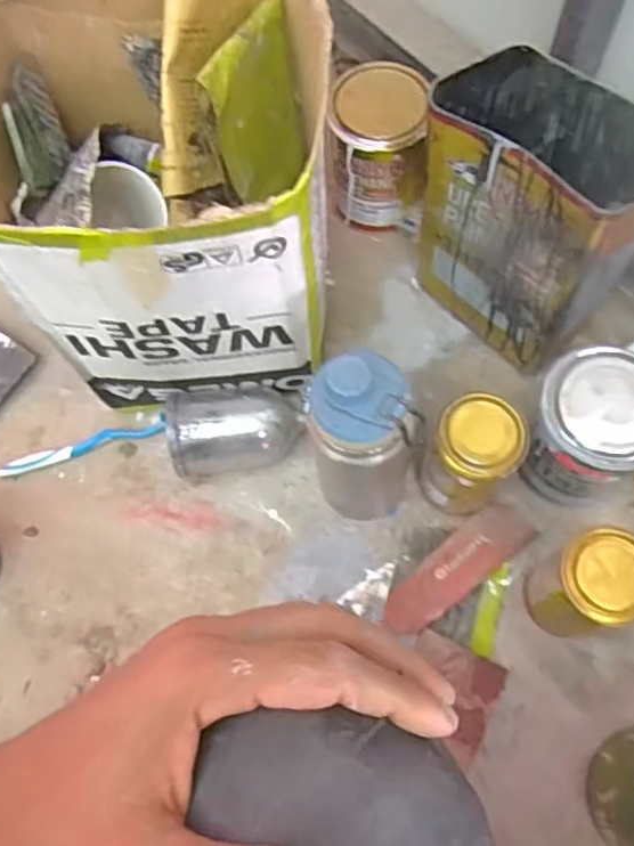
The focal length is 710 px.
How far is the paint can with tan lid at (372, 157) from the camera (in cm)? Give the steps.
Endpoints: (381, 60), (375, 230)
True size ≈ 17.6 cm
Apparent size = √((381 - 375)² + (230 - 60)²) = 170 px
Distance = focal length × true size / apparent size = 710 × 17.6 / 170 = 73.5 cm
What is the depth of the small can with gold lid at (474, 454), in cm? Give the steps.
Endpoints: (505, 400), (439, 510)
True size ≈ 11.1 cm
Apparent size = √((505 - 439)² + (510 - 400)²) = 128 px
Distance = focal length × true size / apparent size = 710 × 11.1 / 128 = 61.6 cm
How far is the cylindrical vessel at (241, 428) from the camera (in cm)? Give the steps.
Endpoints: (167, 441), (300, 419)
True size ≈ 12.8 cm
Apparent size = √((300 - 167)² + (441 - 419)²) = 135 px
Distance = focal length × true size / apparent size = 710 × 12.8 / 135 = 67.3 cm
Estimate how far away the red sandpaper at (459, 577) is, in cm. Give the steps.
Endpoints: (384, 627), (520, 513)
True size ≈ 15.8 cm
Apparent size = √((520 - 384)² + (627 - 513)²) = 177 px
Distance = focal length × true size / apparent size = 710 × 15.8 / 177 = 63.4 cm
